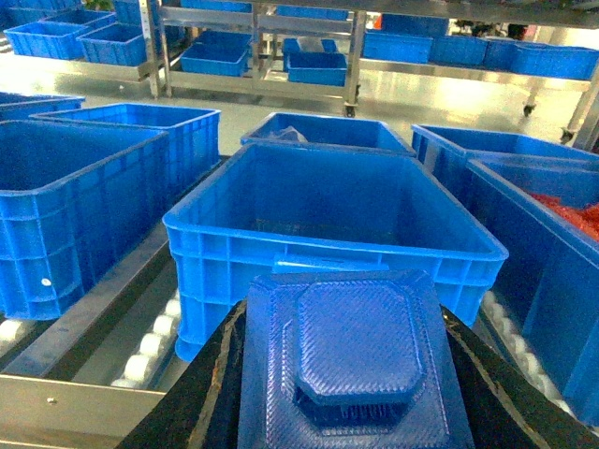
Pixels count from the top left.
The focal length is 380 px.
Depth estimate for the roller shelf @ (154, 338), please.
roughly 44.5 centimetres
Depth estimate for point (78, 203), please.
roughly 45.9 centimetres
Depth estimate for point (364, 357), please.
roughly 6.8 centimetres
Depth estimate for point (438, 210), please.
roughly 52.6 centimetres
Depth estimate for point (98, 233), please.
roughly 51.2 centimetres
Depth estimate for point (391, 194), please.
roughly 75.0 centimetres
